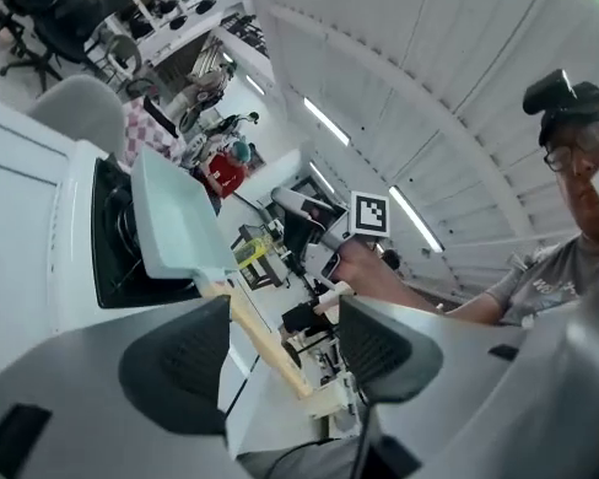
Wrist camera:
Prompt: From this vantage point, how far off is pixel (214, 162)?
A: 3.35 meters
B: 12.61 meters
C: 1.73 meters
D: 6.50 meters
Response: C: 1.73 meters

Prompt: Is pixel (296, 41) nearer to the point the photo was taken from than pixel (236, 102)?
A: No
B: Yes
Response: B: Yes

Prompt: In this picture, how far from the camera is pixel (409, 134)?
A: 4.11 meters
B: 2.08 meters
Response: B: 2.08 meters

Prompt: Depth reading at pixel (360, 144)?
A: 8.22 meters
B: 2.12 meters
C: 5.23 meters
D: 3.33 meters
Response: D: 3.33 meters

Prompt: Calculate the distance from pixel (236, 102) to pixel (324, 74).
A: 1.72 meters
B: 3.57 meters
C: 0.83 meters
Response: B: 3.57 meters

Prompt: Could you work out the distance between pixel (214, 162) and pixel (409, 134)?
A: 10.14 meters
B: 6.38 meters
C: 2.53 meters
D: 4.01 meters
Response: C: 2.53 meters

